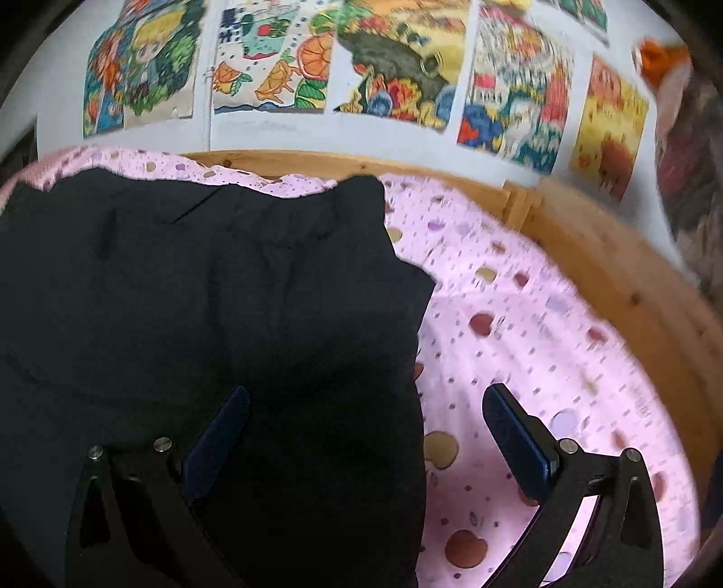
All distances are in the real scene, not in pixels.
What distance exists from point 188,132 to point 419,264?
0.63 metres

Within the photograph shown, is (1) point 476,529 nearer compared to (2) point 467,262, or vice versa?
(1) point 476,529

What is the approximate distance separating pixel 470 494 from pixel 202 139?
72.5 cm

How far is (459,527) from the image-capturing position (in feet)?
0.26

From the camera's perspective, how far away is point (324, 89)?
430mm

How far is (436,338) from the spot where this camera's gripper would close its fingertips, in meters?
0.05

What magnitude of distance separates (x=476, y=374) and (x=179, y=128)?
738 mm

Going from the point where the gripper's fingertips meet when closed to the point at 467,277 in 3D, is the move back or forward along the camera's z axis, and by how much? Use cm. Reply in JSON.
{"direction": "forward", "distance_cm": 7.6}

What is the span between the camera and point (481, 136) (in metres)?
0.47

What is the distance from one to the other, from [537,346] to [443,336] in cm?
6.7

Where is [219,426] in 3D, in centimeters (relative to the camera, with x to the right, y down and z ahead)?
(-4.7, 3.9, 7.7)

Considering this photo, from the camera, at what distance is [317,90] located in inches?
16.94

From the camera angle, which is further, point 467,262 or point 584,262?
point 584,262

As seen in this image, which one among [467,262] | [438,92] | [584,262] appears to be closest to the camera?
[467,262]

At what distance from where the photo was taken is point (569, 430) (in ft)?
0.35

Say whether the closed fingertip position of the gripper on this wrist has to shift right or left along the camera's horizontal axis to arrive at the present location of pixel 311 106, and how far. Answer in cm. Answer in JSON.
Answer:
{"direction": "left", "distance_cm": 10.5}

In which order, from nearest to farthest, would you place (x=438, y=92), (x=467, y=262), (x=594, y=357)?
1. (x=594, y=357)
2. (x=467, y=262)
3. (x=438, y=92)

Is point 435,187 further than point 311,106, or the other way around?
point 311,106

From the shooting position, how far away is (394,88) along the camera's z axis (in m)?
0.43

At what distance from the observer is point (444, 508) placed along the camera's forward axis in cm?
8.6

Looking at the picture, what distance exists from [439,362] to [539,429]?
73 millimetres

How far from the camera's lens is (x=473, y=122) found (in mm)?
454

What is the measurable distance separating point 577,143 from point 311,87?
24.09 inches

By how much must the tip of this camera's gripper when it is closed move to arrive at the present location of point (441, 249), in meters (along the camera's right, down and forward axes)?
(0.066, -0.085, 0.105)

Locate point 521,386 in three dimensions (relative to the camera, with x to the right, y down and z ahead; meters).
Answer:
(0.086, 0.044, 0.132)

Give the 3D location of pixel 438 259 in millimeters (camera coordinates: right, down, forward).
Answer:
(61, -38, 224)

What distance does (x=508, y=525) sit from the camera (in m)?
0.08
